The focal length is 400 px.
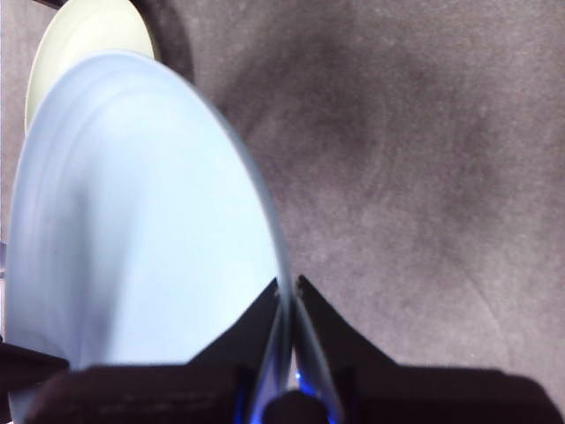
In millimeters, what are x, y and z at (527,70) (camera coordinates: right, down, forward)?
(112, -66, 188)

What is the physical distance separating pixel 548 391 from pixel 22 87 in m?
0.576

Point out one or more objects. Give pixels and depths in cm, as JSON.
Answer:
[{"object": "blue plate", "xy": [146, 203], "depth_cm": 18.9}]

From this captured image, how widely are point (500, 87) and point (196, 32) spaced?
0.224 meters

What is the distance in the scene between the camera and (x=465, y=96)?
20.3 centimetres

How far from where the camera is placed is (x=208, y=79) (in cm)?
30.3

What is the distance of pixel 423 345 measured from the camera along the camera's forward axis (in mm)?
215

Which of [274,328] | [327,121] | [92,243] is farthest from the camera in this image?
[327,121]

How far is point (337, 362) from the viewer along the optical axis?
80 millimetres

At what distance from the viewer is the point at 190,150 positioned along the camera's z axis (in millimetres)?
167

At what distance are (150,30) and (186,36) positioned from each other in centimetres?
4.7

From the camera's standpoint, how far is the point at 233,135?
0.153 m

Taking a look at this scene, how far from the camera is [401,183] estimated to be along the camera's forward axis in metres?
0.221

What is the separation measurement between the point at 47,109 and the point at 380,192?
179mm

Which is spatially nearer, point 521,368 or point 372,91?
point 521,368

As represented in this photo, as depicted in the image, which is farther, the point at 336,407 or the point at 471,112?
the point at 471,112

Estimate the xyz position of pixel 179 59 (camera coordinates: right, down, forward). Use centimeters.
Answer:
(-8.8, -12.1, 32.0)

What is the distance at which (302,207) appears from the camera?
257 mm
